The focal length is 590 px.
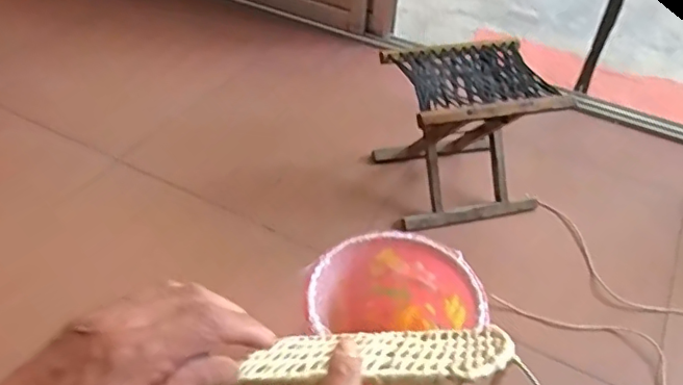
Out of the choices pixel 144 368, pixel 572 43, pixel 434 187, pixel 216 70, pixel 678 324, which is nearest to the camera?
pixel 144 368

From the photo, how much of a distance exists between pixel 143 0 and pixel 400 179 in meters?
1.028

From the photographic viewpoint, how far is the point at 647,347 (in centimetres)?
103.3

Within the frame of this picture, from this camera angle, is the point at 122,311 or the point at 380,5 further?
the point at 380,5

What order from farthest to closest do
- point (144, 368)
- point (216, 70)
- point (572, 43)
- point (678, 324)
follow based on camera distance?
point (572, 43) > point (216, 70) > point (678, 324) > point (144, 368)

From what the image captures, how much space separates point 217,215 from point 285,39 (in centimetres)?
71.8

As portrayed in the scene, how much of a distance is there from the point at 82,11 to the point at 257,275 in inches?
43.02

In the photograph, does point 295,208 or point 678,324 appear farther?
point 295,208

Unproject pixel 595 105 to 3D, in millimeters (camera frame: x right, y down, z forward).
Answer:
(662, -227, 1538)

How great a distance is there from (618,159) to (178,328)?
1329 mm

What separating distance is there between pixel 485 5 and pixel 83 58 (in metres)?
1.512

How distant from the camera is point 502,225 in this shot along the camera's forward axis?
4.038 ft

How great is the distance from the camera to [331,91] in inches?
63.36

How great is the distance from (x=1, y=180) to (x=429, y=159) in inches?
36.12

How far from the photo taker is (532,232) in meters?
1.216

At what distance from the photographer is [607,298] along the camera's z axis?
111.4cm

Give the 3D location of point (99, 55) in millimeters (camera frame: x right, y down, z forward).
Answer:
(-713, -403, 1735)

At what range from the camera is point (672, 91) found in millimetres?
1838

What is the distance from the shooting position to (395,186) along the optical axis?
4.468ft

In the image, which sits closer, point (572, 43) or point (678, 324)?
point (678, 324)

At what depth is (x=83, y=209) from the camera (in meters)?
1.263

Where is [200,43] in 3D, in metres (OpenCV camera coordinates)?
(-0.420, -0.445, 1.755)

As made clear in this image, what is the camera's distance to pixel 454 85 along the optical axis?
1.171 meters
